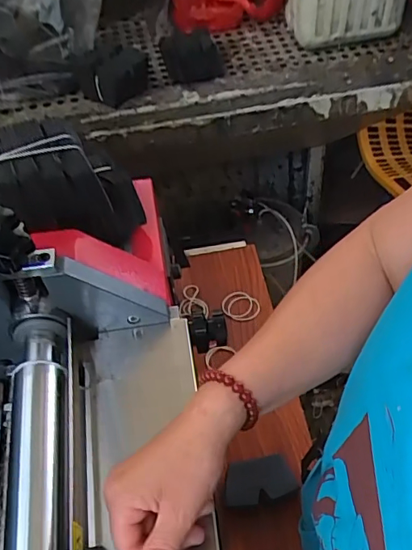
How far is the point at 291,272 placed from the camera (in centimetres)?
131.6

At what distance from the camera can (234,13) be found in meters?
1.074

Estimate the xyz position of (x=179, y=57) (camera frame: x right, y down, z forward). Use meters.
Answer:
(-0.035, -0.330, 0.925)

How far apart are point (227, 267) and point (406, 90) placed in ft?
1.427

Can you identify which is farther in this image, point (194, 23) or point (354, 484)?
point (194, 23)

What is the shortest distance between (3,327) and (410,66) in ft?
2.667

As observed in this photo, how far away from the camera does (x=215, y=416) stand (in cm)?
32.6

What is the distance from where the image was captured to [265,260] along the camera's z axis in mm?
1332

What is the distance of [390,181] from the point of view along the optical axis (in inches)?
59.57

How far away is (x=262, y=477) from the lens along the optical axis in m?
0.539

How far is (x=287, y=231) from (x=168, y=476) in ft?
3.673

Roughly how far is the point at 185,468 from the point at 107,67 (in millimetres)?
785

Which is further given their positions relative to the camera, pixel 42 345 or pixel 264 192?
pixel 264 192

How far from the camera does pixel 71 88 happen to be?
983 mm

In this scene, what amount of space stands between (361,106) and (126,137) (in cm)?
40.0

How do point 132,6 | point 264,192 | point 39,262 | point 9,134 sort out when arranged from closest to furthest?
point 39,262, point 9,134, point 132,6, point 264,192

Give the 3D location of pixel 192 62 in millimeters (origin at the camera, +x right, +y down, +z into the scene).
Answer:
(-14, -327, 936)

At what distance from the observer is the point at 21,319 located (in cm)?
46.4

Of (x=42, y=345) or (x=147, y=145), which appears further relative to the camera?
(x=147, y=145)

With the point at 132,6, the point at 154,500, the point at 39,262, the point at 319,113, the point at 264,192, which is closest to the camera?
the point at 154,500

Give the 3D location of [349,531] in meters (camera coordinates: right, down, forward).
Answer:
(0.084, 0.150, 0.264)

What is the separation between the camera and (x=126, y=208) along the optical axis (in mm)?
570

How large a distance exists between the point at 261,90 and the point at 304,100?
3.06 inches
